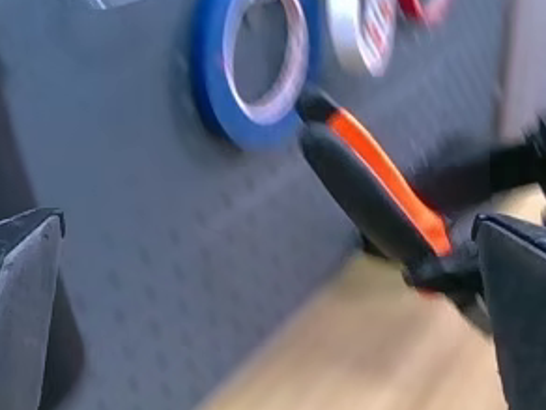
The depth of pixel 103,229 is 37 centimeters.
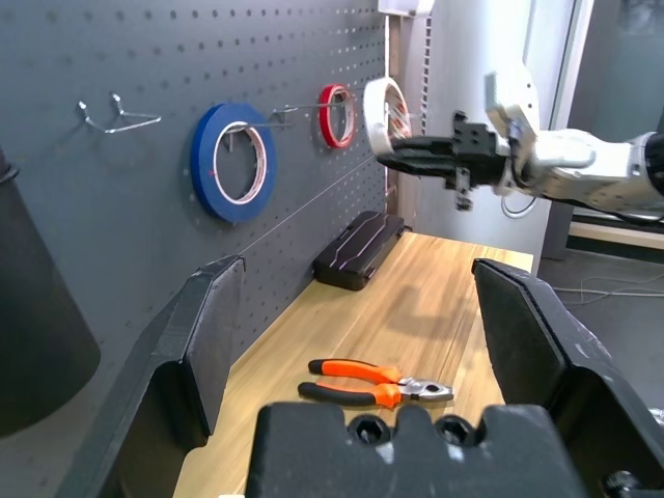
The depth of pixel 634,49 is 135 centimeters.
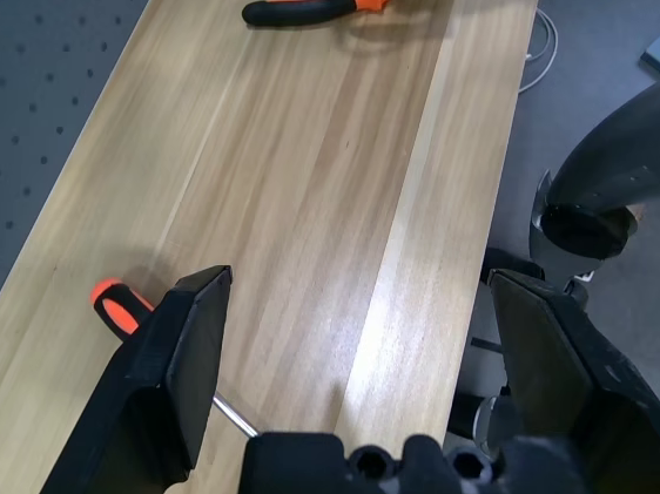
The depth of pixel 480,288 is 79 centimeters.
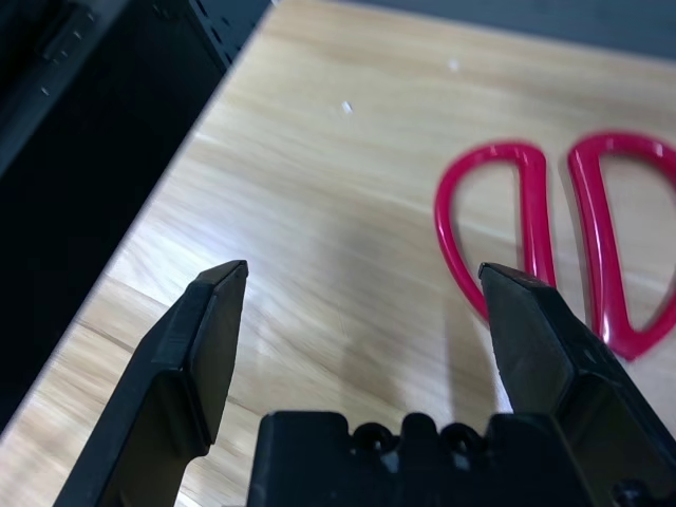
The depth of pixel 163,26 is 45 centimeters.
